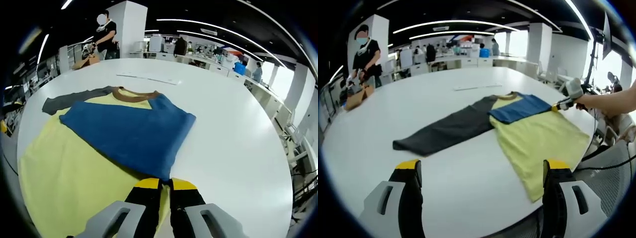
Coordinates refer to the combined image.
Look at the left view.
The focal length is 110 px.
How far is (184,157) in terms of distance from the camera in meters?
0.142

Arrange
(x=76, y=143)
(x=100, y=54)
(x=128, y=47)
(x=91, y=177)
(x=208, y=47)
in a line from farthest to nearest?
(x=208, y=47) > (x=128, y=47) > (x=100, y=54) > (x=76, y=143) > (x=91, y=177)

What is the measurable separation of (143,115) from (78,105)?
0.178m

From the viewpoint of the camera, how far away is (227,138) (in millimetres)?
171

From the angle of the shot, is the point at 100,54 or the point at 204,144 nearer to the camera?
the point at 204,144

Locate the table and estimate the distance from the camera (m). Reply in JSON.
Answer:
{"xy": [234, 144], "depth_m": 0.157}

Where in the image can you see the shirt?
(65,174)

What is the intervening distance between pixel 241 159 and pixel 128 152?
17.7 cm

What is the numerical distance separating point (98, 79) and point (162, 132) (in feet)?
1.425

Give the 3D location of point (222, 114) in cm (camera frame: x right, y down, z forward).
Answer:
(14.8, -3.6, 23.4)

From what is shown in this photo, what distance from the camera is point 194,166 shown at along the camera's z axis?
13.0 centimetres

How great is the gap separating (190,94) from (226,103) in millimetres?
121

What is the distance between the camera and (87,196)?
0.271 feet

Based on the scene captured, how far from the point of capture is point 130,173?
116 millimetres

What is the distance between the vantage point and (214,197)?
3.79 inches

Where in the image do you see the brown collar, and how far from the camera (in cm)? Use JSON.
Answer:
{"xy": [134, 94], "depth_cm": 25.8}

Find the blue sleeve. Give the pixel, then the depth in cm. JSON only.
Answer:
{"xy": [132, 131], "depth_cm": 15.9}

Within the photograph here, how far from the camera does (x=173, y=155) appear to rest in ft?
0.447

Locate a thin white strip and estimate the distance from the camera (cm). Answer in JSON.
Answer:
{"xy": [148, 78], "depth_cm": 38.4}

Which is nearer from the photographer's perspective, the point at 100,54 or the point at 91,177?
the point at 91,177

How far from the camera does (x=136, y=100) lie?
0.232 m

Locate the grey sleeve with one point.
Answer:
[70, 100]

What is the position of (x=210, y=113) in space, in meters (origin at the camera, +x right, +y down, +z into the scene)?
(0.113, -0.035, 0.232)
